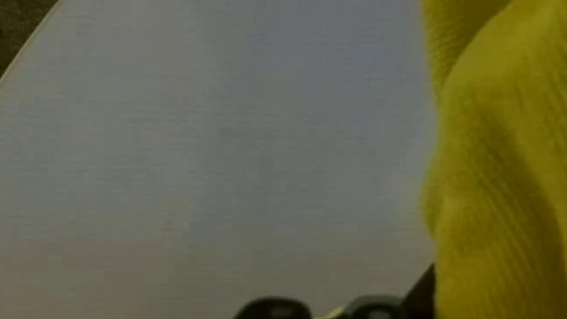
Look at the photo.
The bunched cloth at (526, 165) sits 0.117m from the camera.
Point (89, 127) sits 0.443m from the camera.
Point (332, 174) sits 0.410m from the camera.
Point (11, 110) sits 0.453m from the camera.
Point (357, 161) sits 0.405m from the camera.
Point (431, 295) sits 0.133m from the camera.
